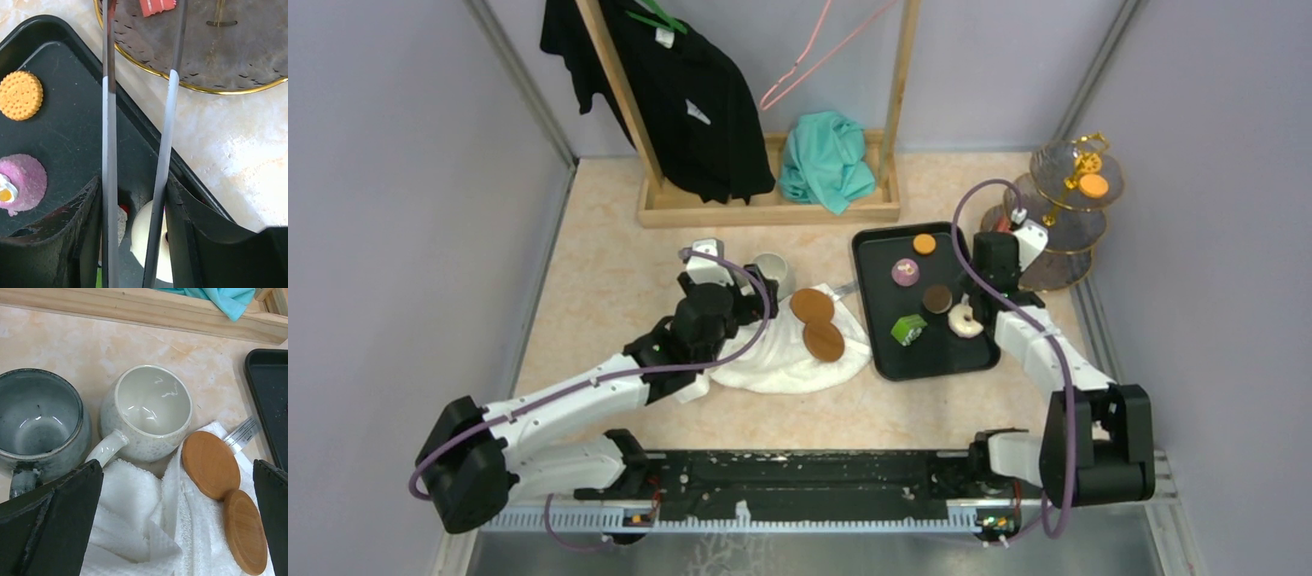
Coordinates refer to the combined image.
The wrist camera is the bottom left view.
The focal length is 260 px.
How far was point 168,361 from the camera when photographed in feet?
1.228

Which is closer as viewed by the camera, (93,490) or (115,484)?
(93,490)

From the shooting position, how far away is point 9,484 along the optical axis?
0.278 meters

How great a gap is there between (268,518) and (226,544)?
14.4 cm

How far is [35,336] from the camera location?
340 mm

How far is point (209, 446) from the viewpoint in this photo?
0.317 meters

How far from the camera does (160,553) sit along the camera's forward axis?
0.656ft

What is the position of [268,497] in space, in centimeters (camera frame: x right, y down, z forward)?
(5.9, 3.1, 11.6)

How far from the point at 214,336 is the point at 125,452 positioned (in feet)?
0.888

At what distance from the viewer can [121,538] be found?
209mm

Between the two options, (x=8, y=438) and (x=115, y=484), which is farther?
(x=8, y=438)

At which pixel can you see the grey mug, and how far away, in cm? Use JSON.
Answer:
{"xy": [29, 417], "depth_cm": 29.4}

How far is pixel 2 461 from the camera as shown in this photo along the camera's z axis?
8.33 inches

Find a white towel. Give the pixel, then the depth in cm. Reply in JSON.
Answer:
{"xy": [134, 528], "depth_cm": 21.9}

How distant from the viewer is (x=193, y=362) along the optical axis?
38.5cm

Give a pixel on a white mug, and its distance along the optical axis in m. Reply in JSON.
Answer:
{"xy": [149, 411], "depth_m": 0.325}

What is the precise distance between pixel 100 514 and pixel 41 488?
0.393 feet

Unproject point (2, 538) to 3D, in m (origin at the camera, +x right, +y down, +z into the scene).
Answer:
(-0.035, 0.027, 0.069)

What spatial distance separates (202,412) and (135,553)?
21.5cm
